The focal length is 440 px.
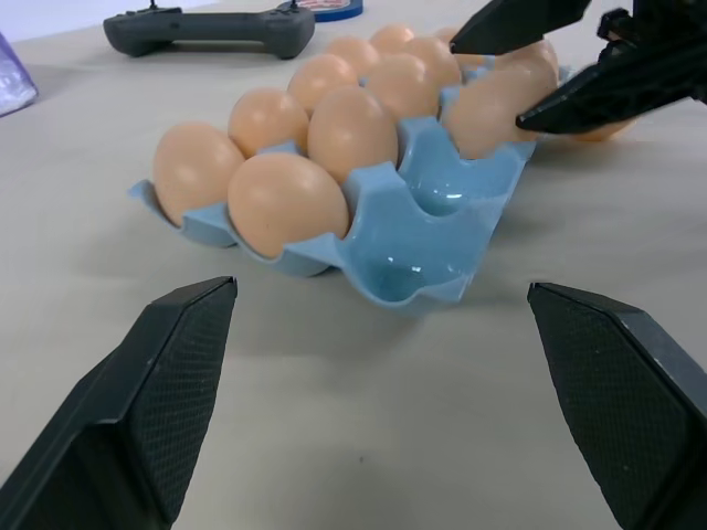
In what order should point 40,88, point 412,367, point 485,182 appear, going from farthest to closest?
point 40,88, point 485,182, point 412,367

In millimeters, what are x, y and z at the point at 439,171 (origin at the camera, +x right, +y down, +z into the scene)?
(38, -42, 194)

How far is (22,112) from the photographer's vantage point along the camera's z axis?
380 millimetres

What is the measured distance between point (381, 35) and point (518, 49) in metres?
0.098

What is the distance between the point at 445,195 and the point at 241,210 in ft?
0.300

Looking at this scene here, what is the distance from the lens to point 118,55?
1.651 feet

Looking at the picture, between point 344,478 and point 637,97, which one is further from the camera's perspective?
point 637,97

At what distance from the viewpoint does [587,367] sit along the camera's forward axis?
7.9 centimetres

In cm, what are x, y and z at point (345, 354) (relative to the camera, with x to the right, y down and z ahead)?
(-0.3, 3.1, 15.0)

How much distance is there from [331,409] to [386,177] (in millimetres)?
86

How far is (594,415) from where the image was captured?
0.246 feet

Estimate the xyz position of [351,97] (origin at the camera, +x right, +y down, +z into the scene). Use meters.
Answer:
(-0.001, -0.071, 0.183)

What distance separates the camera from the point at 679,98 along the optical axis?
162 millimetres

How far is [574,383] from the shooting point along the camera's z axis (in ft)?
0.270

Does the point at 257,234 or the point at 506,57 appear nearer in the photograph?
the point at 257,234

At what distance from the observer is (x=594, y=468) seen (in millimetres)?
75

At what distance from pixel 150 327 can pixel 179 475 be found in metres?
0.024

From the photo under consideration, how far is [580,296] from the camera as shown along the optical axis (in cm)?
8.7

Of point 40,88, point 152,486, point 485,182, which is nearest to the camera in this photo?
point 152,486

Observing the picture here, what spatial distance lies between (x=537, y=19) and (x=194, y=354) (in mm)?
225

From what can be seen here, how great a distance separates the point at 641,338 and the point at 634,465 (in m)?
0.019

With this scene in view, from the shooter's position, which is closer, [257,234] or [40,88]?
[257,234]

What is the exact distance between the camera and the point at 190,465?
0.241 ft
